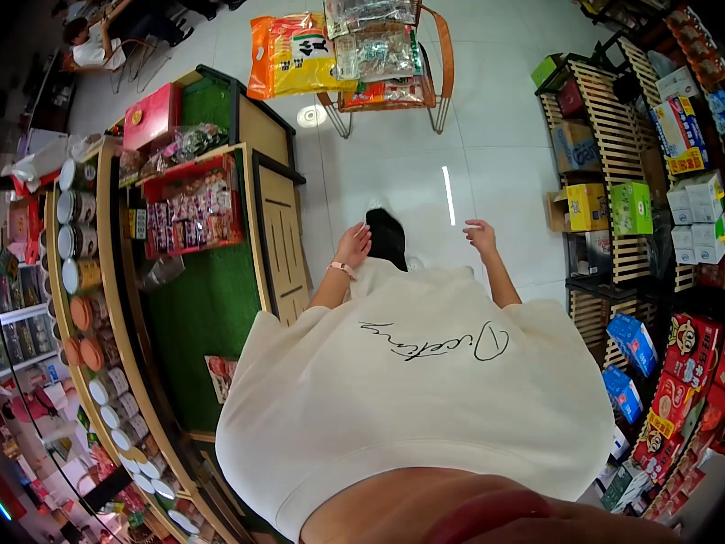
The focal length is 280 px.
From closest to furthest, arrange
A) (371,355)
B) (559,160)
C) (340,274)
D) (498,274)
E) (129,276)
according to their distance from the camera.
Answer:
(371,355), (498,274), (340,274), (129,276), (559,160)

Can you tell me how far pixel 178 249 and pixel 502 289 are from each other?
3.262ft

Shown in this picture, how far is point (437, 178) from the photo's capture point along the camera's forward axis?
133.9 centimetres

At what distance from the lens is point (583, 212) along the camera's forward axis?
1038 millimetres

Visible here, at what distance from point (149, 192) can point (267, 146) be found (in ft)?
1.796

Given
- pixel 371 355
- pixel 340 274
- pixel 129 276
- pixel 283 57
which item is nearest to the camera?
pixel 371 355

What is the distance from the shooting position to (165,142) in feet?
2.631

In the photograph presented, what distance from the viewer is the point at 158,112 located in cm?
84.7

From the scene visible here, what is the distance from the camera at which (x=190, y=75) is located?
0.835m

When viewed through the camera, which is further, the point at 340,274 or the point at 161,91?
the point at 161,91

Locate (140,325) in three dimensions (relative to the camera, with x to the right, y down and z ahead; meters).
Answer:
(-0.959, 0.231, 0.903)

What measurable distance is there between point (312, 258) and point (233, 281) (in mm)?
621

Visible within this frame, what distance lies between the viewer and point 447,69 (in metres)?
0.792

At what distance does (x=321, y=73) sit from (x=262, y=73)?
0.223m

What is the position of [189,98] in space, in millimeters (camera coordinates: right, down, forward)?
(-819, -827, 939)

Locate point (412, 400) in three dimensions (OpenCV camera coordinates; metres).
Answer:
(0.041, 0.104, 0.205)

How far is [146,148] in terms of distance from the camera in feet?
2.785

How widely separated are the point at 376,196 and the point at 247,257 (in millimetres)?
749

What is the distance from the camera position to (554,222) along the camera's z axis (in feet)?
4.173

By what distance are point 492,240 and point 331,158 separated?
1.107 m

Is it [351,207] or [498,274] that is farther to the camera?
[351,207]

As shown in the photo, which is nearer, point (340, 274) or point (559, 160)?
point (340, 274)

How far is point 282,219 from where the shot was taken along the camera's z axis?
1189 millimetres
